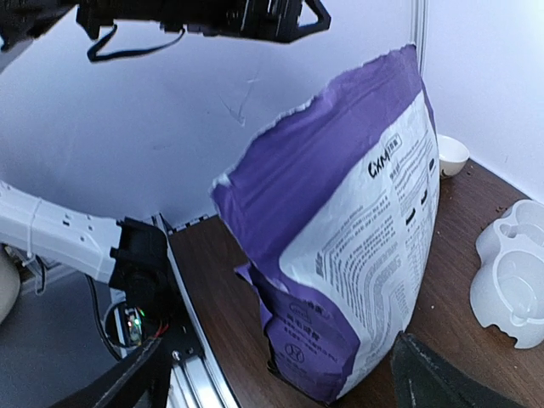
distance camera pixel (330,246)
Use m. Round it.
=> 0.16
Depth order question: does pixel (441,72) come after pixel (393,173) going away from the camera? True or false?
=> True.
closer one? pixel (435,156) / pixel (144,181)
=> pixel (435,156)
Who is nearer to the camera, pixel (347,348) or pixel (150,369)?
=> pixel (150,369)
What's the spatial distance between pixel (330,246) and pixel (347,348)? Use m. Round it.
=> 0.06
